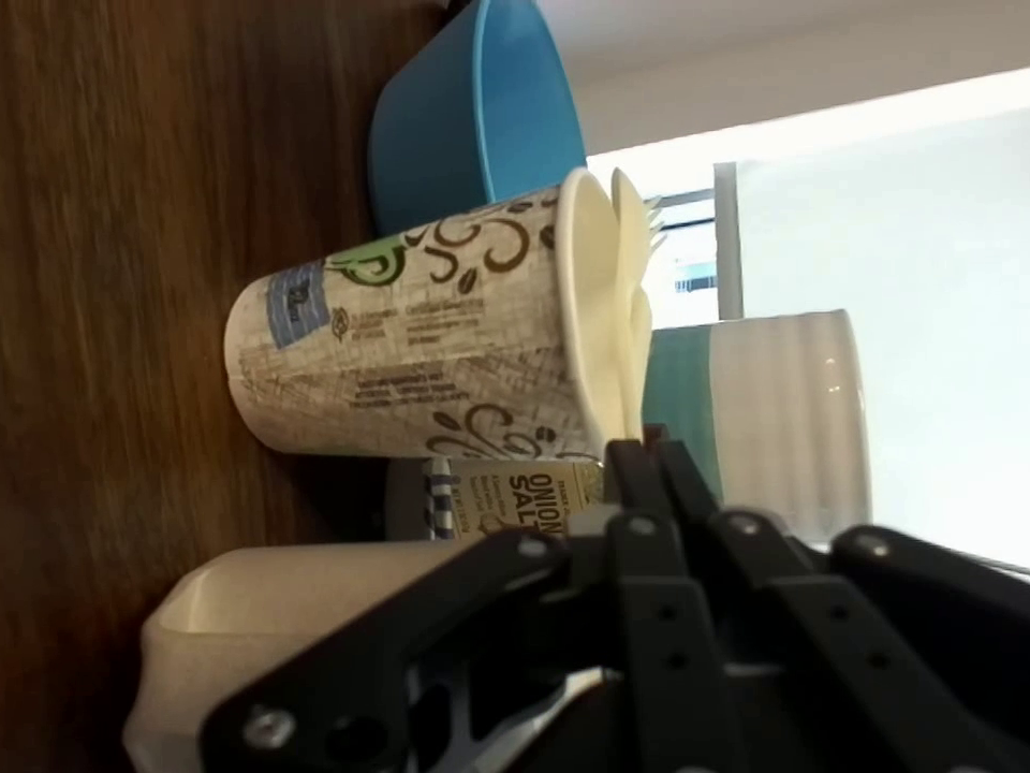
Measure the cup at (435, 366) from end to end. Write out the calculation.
Real size: about 12.3 cm
Edge pixels: (251, 430), (620, 302)
Apparent size = sqrt((620 - 251)^2 + (430 - 302)^2) = 391 px
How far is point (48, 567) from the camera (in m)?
0.18
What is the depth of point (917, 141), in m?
1.42
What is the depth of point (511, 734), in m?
0.12
